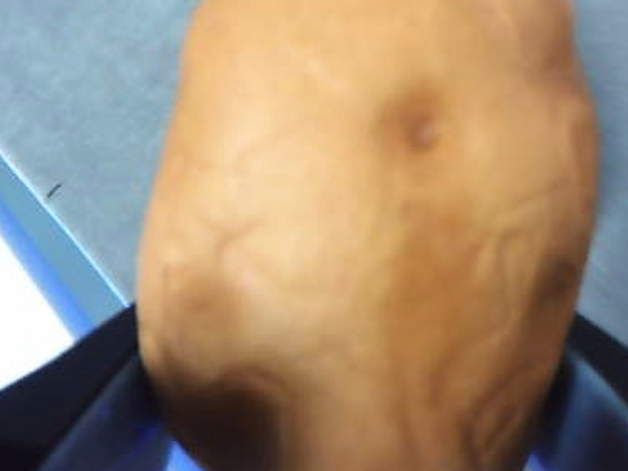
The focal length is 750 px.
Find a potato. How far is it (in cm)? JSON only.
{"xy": [371, 212], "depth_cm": 7.5}
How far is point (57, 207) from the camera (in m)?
0.347
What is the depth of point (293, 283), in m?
0.075
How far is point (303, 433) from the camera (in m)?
0.078
